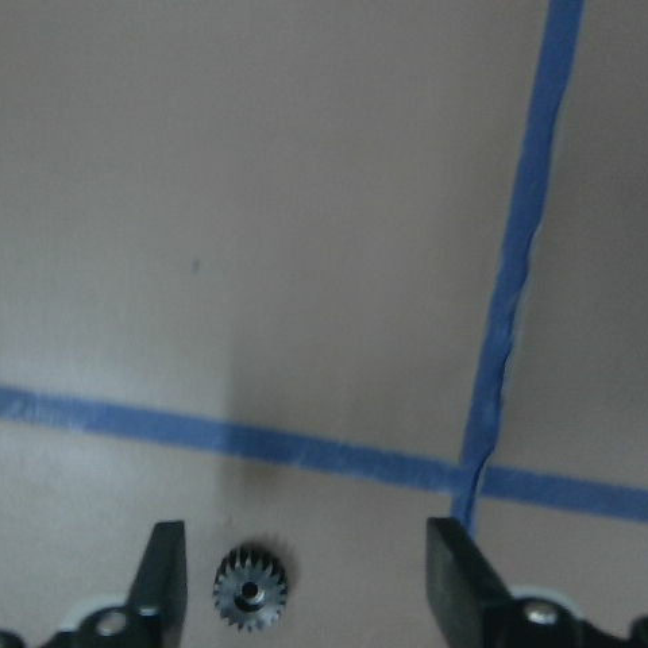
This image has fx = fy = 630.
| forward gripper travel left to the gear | 1.0 inches |
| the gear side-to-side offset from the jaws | 0.6 inches left |
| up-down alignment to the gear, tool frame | 1.0 inches down |
